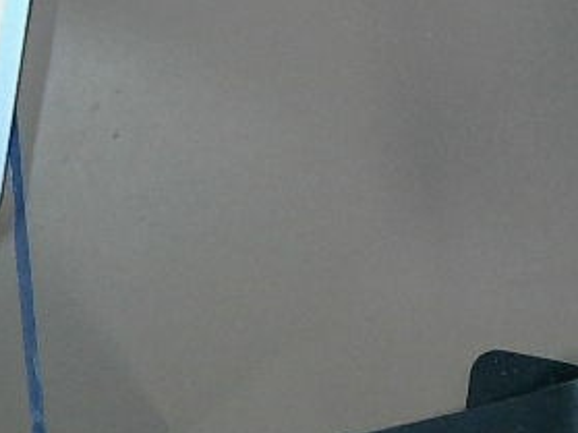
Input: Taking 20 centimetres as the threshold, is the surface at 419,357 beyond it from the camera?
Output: yes
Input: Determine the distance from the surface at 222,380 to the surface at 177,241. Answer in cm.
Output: around 6.8 centimetres
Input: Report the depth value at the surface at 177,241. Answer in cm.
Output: around 44.5 centimetres
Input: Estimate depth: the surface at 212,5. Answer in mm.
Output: around 445 millimetres
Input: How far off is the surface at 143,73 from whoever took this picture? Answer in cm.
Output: around 46.8 centimetres
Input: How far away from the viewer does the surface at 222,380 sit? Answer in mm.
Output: around 421 millimetres
